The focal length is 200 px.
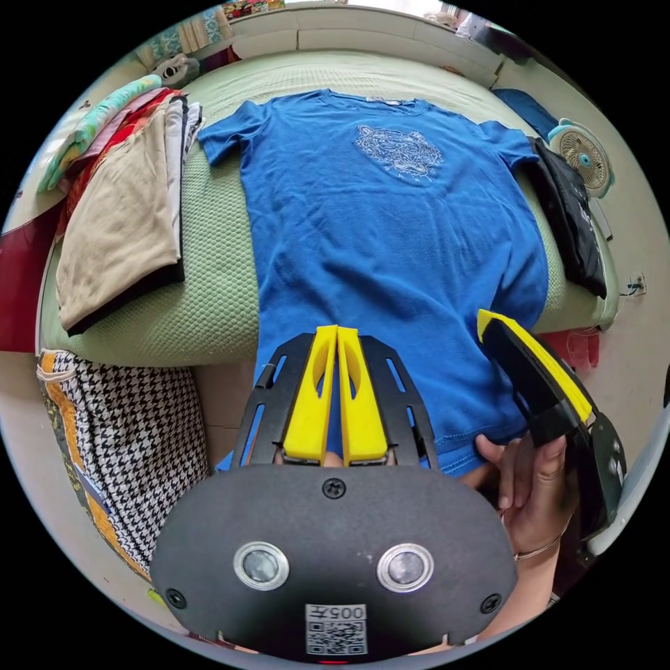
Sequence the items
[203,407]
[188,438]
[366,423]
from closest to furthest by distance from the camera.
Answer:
[366,423] → [188,438] → [203,407]

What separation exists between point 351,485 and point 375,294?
16.0 cm

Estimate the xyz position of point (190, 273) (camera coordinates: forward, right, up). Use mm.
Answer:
(189, -180, 80)

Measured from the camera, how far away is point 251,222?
19.3 centimetres

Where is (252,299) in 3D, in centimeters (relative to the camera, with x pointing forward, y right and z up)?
(20.1, -9.6, 4.5)

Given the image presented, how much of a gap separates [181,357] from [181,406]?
0.418m

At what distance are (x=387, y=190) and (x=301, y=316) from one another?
19.1 centimetres

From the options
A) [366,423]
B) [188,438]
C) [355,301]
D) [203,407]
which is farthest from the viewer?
[203,407]

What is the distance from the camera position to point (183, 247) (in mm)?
187

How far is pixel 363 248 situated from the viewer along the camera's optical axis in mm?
191

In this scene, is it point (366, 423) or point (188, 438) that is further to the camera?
point (188, 438)

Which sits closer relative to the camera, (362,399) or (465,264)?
(362,399)

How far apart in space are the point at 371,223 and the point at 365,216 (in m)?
0.012

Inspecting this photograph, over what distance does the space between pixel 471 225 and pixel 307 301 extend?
0.765 ft

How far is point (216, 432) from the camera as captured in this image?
0.601 meters

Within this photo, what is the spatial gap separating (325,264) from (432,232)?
13.3 centimetres

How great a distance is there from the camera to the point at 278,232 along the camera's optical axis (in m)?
0.190

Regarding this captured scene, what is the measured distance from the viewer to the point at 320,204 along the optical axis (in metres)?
0.194

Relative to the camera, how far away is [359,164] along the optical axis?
20.0 centimetres

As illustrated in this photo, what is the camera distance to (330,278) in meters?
0.185

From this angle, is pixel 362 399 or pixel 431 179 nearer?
pixel 362 399

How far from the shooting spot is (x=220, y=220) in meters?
0.190

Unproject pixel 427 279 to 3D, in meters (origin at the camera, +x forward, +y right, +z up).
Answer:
(0.190, 0.093, 0.064)
